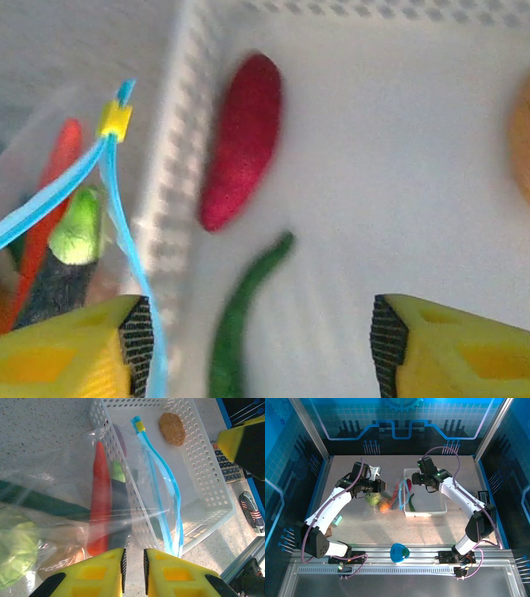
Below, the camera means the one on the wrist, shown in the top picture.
Aiming the tool tip at the yellow slider located at (115, 119) without moving forward requires 5.6 centimeters left and 0.3 centimeters up.
Moving straight along its axis, the tool tip reaches the level of the yellow slider located at (115, 119) after 9.7 centimeters.
